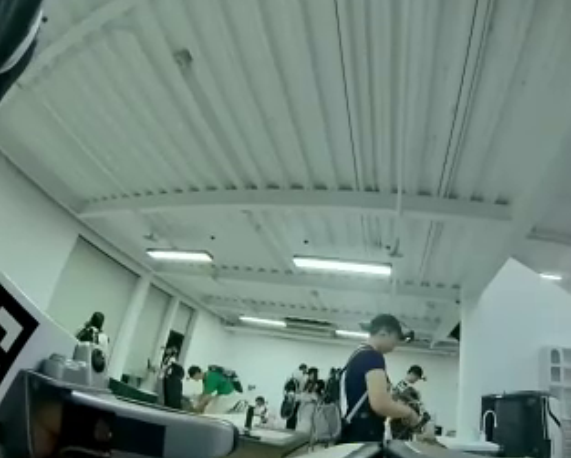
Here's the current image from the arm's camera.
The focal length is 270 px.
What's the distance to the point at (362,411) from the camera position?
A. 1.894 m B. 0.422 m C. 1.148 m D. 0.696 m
C
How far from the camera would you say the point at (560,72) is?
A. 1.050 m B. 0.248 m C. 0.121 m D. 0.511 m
A
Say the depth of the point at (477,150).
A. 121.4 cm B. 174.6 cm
B
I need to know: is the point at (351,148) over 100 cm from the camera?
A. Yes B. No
A
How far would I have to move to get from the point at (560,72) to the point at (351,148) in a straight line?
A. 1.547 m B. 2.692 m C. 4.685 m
A
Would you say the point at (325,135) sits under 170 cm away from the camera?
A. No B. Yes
A
